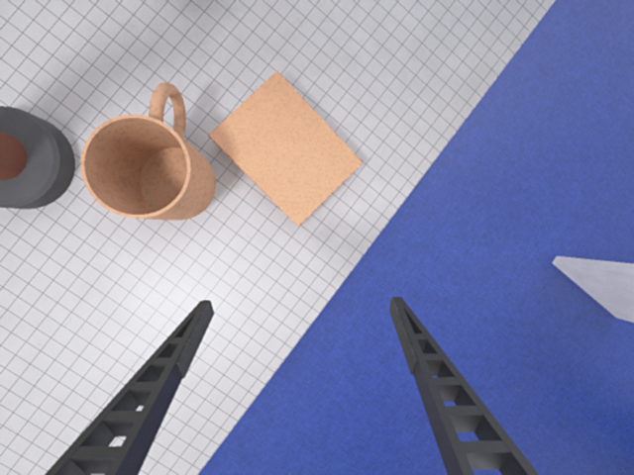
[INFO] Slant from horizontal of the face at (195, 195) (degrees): 90
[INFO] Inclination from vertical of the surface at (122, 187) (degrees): 1
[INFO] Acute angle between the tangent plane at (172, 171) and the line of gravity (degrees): 90
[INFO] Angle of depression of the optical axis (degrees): 84
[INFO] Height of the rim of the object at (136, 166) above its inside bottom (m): 0.067
